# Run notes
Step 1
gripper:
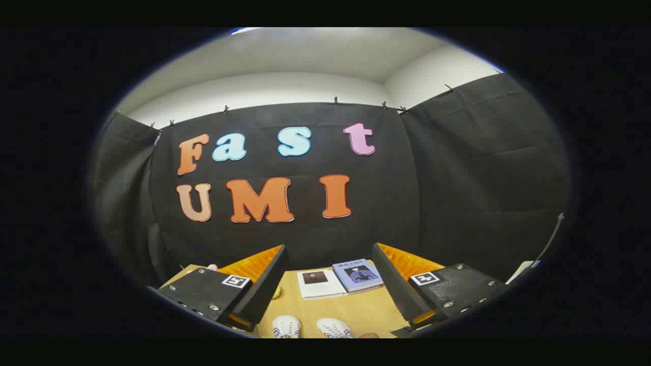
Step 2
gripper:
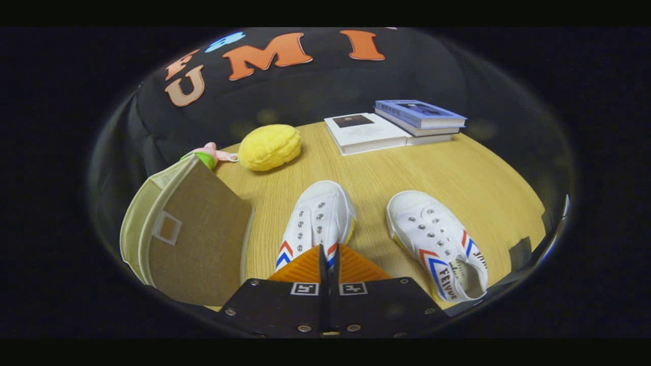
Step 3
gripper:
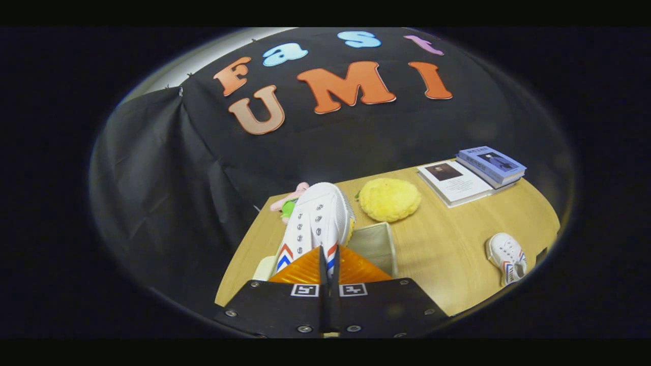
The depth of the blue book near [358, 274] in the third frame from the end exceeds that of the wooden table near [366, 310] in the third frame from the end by 8.6 inches.
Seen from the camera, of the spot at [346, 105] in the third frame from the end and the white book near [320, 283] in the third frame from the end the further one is the spot at [346, 105] in the third frame from the end.
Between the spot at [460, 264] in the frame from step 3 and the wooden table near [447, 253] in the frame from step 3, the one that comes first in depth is the spot at [460, 264] in the frame from step 3.
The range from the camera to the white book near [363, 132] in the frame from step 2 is 15.6 inches.
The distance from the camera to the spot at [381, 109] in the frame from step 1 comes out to 39.8 inches.
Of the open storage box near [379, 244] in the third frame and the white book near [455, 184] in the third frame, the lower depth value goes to the open storage box.
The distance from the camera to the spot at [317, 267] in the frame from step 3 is 4.0 inches.
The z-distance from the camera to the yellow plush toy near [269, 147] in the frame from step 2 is 12.5 inches.
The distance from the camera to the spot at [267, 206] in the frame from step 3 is 28.1 inches.
